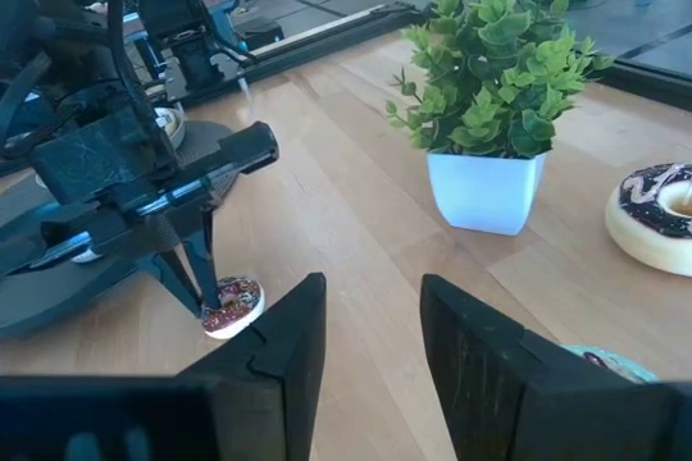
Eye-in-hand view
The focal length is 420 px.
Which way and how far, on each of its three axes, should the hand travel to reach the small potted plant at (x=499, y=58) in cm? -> right by 7.1, up by 6.3, forward by 13.1
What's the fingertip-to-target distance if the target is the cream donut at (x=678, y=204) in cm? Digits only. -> 23.5
